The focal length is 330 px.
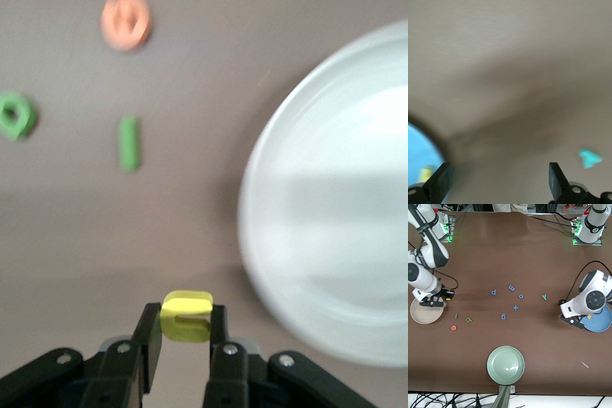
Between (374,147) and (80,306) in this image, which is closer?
(374,147)

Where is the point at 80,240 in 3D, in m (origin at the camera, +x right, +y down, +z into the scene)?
(-0.087, 0.025, 0.231)

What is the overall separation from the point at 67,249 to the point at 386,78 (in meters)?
0.23

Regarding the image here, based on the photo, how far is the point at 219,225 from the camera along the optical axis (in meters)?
0.22

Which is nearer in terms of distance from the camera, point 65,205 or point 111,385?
point 111,385

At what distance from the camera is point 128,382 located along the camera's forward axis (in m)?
0.09

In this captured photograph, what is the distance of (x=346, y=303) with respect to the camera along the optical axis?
0.717 feet

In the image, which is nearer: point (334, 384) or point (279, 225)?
point (334, 384)

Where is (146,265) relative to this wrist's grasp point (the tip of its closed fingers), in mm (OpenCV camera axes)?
(-32, -17, 67)

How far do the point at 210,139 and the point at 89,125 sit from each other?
79 millimetres

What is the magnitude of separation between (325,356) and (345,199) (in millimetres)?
117

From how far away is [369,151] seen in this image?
0.20 metres

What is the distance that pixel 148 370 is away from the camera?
129mm

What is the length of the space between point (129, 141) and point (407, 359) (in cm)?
22.7

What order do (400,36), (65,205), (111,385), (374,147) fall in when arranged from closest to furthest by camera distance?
1. (111,385)
2. (400,36)
3. (374,147)
4. (65,205)

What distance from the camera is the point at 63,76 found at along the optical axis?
20.8 cm

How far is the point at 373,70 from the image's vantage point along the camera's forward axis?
18.3cm

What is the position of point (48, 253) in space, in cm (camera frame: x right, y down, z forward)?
(-11.1, 3.6, 23.5)

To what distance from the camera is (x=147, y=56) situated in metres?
0.20

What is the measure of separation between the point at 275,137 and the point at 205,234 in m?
0.08

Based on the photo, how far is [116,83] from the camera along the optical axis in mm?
207

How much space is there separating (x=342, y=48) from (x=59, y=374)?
21.3 centimetres

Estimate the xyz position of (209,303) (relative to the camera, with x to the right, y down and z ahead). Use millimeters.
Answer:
(3, 46, 150)

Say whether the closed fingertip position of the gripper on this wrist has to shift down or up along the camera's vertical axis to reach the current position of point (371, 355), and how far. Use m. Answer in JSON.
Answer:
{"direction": "down", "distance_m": 0.039}

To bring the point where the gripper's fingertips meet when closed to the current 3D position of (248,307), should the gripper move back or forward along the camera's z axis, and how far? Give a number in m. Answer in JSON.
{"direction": "forward", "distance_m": 0.068}

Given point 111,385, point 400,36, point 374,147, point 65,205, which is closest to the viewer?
point 111,385

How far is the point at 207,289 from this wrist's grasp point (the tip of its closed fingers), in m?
0.07
